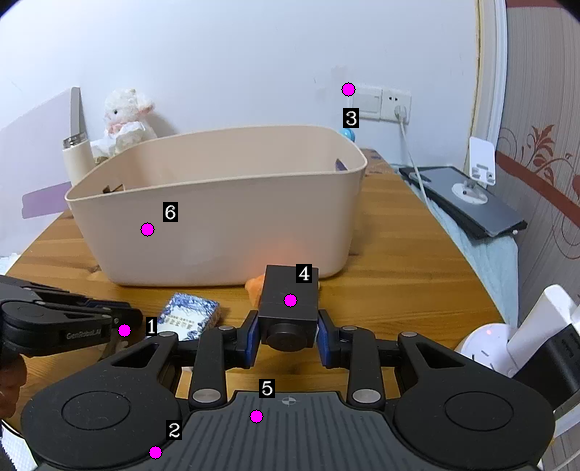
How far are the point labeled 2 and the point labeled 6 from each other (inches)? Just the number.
8.0
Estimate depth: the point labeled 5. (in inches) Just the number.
2.0
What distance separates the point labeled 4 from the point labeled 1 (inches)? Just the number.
7.3
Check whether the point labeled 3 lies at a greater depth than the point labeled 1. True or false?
true
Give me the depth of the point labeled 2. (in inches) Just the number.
1.5
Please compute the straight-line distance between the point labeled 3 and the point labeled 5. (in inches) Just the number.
28.7
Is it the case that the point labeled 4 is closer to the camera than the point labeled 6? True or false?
true
